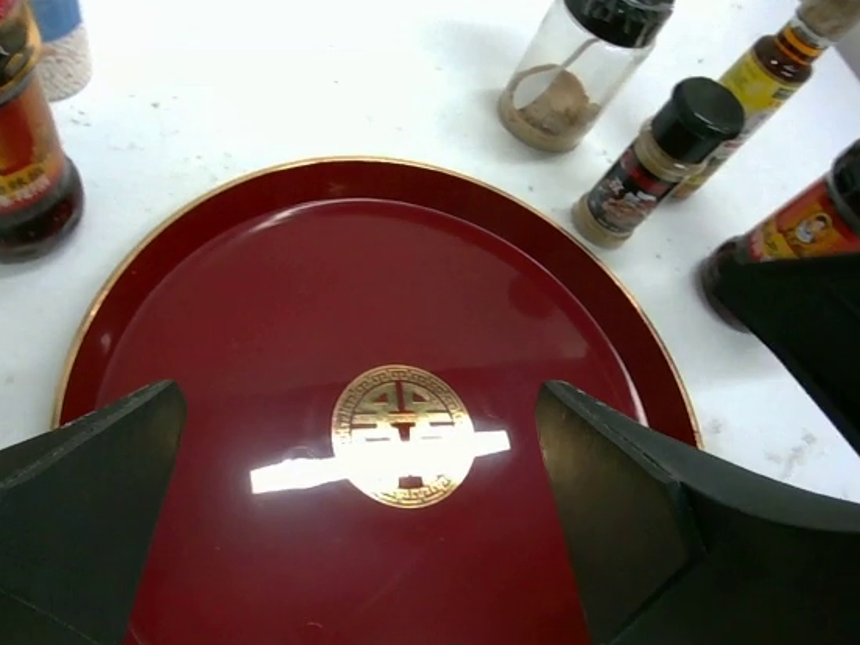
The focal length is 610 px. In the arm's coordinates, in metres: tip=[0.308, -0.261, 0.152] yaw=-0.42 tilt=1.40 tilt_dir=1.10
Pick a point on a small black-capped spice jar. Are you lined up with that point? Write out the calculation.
Small black-capped spice jar: at (701, 117)
Going straight down, the gripper lands at: (283, 514)
Offset right in the image ≈ 0.178 m
Offset up in the image ≈ 0.177 m
Image right, in the arm's axes = (cos(yaw), sin(yaw)) = (cos(-0.42), sin(-0.42)) = (0.913, -0.408)
Image up, in the arm's axes = (-sin(yaw), cos(yaw)) = (0.408, 0.913)
Move = offset right × image right + offset up × image up = 0.178 × (0.913, -0.408) + 0.177 × (0.408, 0.913) = (0.235, 0.089) m
Goal = tip + move = (0.308, -0.261) + (0.235, 0.089) = (0.543, -0.172) m
Length of the move = √(0.235² + 0.089²) = 0.251 m
Lined up (within 0.02 m)? 0.251 ≥ 0.02, so no
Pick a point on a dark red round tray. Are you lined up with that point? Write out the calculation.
Dark red round tray: at (359, 320)
Going straight down, the gripper lands at: (283, 514)
Offset right in the image ≈ 0.031 m
Offset up in the image ≈ 0.099 m
Image right, in the arm's axes = (cos(yaw), sin(yaw)) = (cos(-0.42), sin(-0.42)) = (0.913, -0.408)
Image up, in the arm's axes = (-sin(yaw), cos(yaw)) = (0.408, 0.913)
Move = offset right × image right + offset up × image up = 0.031 × (0.913, -0.408) + 0.099 × (0.408, 0.913) = (0.069, 0.078) m
Goal = tip + move = (0.308, -0.261) + (0.069, 0.078) = (0.377, -0.183) m
Length of the move = √(0.069² + 0.078²) = 0.104 m
Lined up (within 0.02 m)? 0.104 ≥ 0.02, so no
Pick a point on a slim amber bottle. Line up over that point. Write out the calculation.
Slim amber bottle: at (773, 69)
Going straight down, the gripper lands at: (283, 514)
Offset right in the image ≈ 0.242 m
Offset up in the image ≈ 0.233 m
Image right, in the arm's axes = (cos(yaw), sin(yaw)) = (cos(-0.42), sin(-0.42)) = (0.913, -0.408)
Image up, in the arm's axes = (-sin(yaw), cos(yaw)) = (0.408, 0.913)
Move = offset right × image right + offset up × image up = 0.242 × (0.913, -0.408) + 0.233 × (0.408, 0.913) = (0.316, 0.114) m
Goal = tip + move = (0.308, -0.261) + (0.316, 0.114) = (0.624, -0.147) m
Length of the move = √(0.316² + 0.114²) = 0.336 m
Lined up before the move (within 0.02 m)? 0.336 ≥ 0.02, so no
